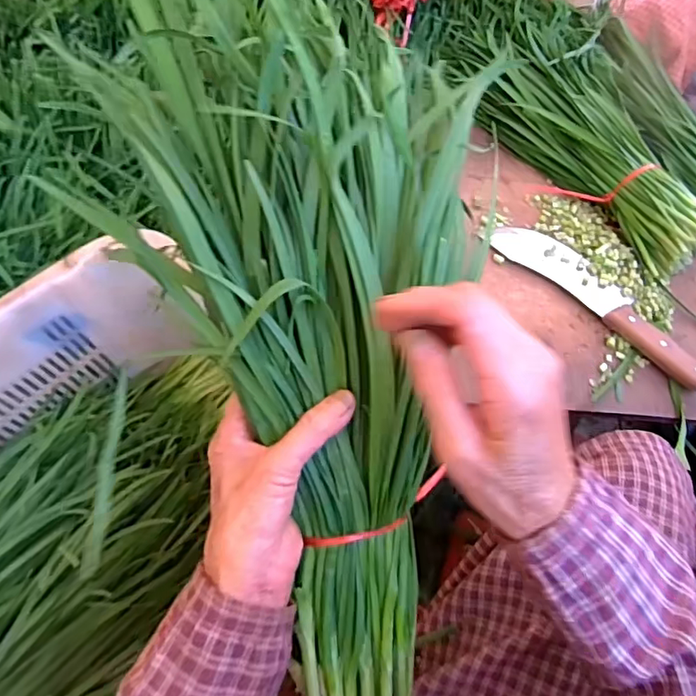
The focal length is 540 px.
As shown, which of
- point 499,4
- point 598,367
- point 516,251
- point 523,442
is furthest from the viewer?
point 499,4

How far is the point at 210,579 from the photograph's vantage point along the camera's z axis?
12.86 inches

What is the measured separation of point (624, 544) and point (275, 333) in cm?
21.8

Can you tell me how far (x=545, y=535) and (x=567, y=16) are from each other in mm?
766

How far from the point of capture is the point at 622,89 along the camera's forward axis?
63.1cm

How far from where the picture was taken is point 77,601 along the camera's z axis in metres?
0.647

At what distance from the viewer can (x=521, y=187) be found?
65.4cm

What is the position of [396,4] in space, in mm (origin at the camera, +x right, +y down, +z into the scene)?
(76, -526, 751)

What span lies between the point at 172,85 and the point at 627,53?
2.088 feet

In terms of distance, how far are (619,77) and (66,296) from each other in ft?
2.536

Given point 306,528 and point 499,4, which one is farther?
point 499,4

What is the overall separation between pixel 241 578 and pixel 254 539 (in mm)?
19

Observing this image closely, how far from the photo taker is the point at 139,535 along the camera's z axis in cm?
68.9

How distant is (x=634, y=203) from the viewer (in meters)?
0.554

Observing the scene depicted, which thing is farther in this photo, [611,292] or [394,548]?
[611,292]

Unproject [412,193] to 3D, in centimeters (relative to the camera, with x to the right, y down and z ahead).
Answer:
(4.5, -10.5, 34.6)

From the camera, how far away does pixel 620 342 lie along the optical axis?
1.774 feet

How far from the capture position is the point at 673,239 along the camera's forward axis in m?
0.525

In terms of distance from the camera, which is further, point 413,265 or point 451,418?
point 413,265

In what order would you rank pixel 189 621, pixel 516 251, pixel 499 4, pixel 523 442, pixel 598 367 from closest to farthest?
pixel 523 442, pixel 189 621, pixel 598 367, pixel 516 251, pixel 499 4

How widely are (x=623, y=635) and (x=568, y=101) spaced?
1.955ft

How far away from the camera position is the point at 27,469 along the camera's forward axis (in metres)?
0.744

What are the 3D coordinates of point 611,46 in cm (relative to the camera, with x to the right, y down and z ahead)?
(38.3, -43.6, 66.8)
